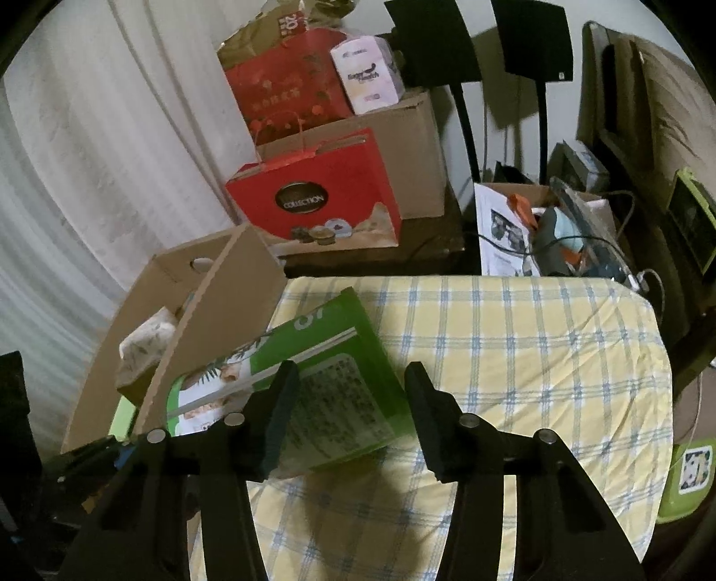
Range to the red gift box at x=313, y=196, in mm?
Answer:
Approximately 504 mm.
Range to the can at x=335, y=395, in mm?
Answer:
Approximately 120 mm.
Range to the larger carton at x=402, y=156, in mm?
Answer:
Approximately 481 mm.
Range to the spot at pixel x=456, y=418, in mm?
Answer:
Approximately 78 mm.
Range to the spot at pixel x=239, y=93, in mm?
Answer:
Approximately 434 mm.
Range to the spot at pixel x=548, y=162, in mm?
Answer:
Approximately 665 mm.
